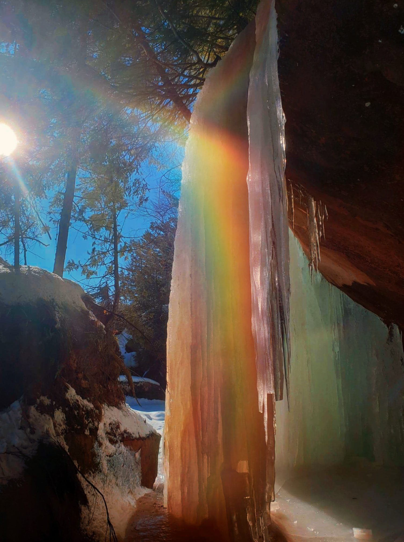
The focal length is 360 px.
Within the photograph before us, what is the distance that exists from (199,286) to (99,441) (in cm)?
194

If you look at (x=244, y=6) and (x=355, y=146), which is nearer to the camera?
(x=355, y=146)

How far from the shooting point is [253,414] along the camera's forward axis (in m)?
2.32

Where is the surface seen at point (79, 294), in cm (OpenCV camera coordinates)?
(-140, 27, 414)

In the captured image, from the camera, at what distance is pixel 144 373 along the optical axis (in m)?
11.4

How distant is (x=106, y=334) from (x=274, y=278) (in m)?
2.43

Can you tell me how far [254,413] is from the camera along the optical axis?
7.61ft

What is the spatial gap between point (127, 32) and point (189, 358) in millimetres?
3123

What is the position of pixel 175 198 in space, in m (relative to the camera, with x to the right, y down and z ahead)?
(-1.03, -2.76, 13.87)

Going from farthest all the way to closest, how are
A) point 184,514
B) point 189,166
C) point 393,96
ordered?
point 189,166
point 184,514
point 393,96

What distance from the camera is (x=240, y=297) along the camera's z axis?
8.13 ft

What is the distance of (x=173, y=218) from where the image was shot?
43.7 feet

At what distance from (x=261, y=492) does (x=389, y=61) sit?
265cm

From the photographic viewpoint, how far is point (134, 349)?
533 inches

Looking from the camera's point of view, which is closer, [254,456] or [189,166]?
[254,456]

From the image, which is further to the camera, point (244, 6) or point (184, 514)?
point (244, 6)

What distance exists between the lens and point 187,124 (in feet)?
16.6

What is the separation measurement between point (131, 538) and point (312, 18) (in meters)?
3.68

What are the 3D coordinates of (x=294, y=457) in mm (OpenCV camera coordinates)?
(1314, 2637, 5133)

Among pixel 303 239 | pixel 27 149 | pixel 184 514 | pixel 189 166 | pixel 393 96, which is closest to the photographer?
pixel 393 96

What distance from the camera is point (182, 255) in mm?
2801

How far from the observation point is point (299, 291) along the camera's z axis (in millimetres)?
5723

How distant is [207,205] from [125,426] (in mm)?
2558
